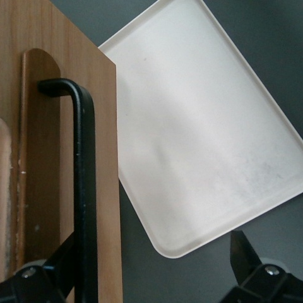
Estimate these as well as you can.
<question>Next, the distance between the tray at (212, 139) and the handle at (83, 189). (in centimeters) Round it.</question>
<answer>28 centimeters.</answer>
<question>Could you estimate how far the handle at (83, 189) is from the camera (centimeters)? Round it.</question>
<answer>13 centimeters.</answer>
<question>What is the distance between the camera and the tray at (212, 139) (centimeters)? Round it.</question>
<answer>37 centimeters.</answer>
